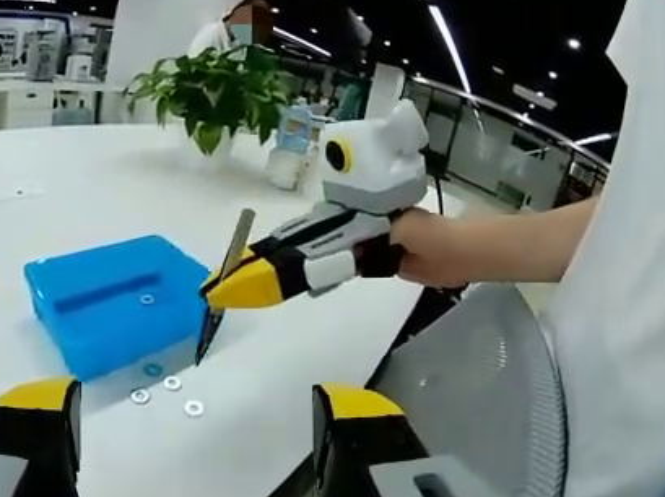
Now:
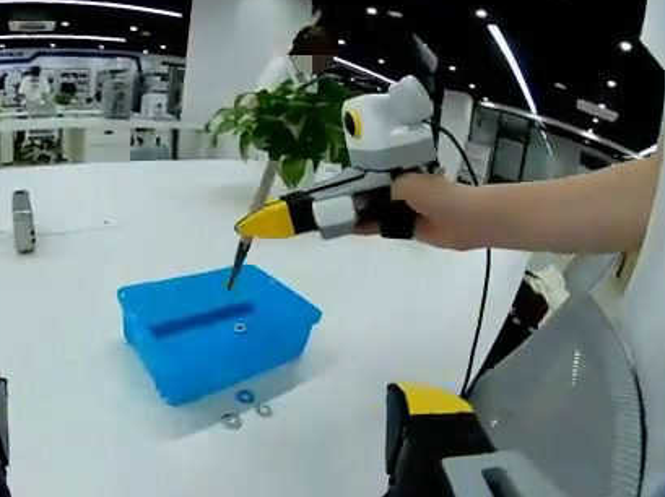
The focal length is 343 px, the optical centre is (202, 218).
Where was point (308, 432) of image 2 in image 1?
[216, 407]
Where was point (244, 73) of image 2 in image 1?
[176, 39]
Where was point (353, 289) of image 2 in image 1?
hidden
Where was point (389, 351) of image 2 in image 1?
[301, 323]
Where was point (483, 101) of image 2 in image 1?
[416, 76]
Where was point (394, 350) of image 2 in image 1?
[306, 322]
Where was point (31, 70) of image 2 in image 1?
out of view
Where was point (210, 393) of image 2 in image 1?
[118, 368]
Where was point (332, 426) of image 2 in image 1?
[241, 400]
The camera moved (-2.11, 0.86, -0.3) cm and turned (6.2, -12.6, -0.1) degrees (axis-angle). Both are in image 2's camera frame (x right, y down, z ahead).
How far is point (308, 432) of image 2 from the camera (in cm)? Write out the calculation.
Match in image 1: (216, 407)
Lens distortion: too large to triangulate
Depth ~ 22.6 cm
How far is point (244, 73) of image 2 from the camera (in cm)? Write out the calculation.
Match in image 1: (176, 39)
Lens distortion: too large to triangulate
Depth ~ 282.0 cm
